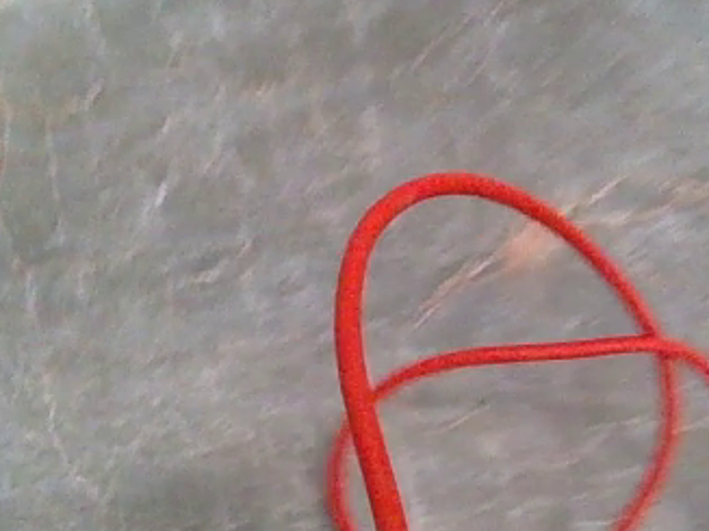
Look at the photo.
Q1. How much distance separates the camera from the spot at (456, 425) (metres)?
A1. 0.177 m

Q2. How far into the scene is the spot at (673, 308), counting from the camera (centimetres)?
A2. 19.6 cm

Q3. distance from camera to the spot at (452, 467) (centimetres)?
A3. 17.5 cm

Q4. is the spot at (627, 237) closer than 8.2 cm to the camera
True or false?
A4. false

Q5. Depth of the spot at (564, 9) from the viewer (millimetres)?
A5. 214 mm

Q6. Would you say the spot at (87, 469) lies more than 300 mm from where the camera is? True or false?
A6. false

